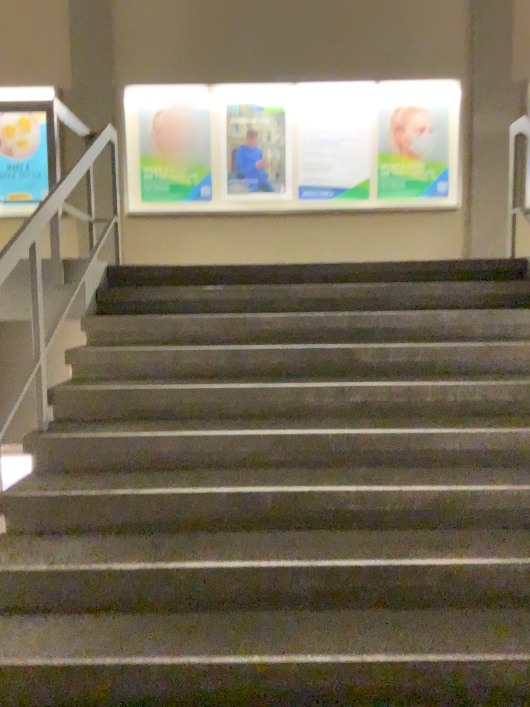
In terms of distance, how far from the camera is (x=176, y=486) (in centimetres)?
233

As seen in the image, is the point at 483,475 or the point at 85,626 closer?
the point at 85,626

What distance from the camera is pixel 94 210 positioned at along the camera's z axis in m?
3.61

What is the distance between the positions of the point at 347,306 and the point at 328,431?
125 centimetres

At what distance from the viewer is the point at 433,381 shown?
9.04 ft

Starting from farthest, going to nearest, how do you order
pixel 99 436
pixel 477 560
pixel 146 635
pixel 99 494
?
pixel 99 436 > pixel 99 494 > pixel 477 560 > pixel 146 635

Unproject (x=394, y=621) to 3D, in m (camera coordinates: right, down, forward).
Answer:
(0.44, 0.93, 1.97)

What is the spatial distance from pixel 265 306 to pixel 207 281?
43 centimetres

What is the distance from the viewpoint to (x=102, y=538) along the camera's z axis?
2193mm

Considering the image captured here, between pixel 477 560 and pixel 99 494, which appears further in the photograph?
pixel 99 494

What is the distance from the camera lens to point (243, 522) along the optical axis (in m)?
2.25

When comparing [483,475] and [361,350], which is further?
[361,350]

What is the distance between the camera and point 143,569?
206 centimetres

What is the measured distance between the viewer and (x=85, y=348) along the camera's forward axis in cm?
327

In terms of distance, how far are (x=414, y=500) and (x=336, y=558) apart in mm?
431

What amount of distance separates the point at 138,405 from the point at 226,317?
1.00 meters

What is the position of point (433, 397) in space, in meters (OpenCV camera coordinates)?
(0.78, 0.24, 2.68)

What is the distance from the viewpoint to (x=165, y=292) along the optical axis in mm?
3682

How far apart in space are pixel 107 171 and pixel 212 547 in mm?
2672

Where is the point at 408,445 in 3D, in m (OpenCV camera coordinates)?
(0.62, 0.42, 2.49)

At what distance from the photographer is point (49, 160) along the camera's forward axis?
3.32m

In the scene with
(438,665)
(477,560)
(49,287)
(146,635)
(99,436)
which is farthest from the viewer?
(49,287)

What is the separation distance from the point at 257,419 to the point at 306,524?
2.12ft
